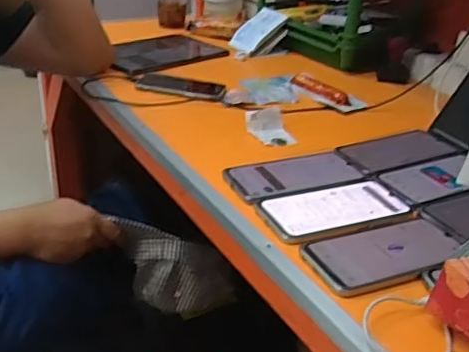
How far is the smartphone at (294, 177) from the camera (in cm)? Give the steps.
Opposite edges: (231, 187), (354, 166)
Actual size across the line of sight ≈ 15.6 cm
Size in pixels = √((354 - 231)² + (187 - 166)²) = 125 px
Focal length ≈ 560 px
Depth = focal length × actual size / size in pixels = 560 × 15.6 / 125 = 69.9 cm
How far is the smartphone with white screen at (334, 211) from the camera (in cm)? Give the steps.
Opposite edges: (266, 222), (398, 196)
Actual size across the line of sight ≈ 15.3 cm
Size in pixels = √((398 - 266)² + (222 - 196)²) = 135 px
Depth = focal length × actual size / size in pixels = 560 × 15.3 / 135 = 63.5 cm
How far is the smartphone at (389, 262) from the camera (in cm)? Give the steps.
Opposite edges: (316, 272), (455, 240)
Actual size across the line of sight ≈ 14.5 cm
Size in pixels = √((455 - 316)² + (272 - 240)²) = 143 px
Depth = focal length × actual size / size in pixels = 560 × 14.5 / 143 = 56.8 cm
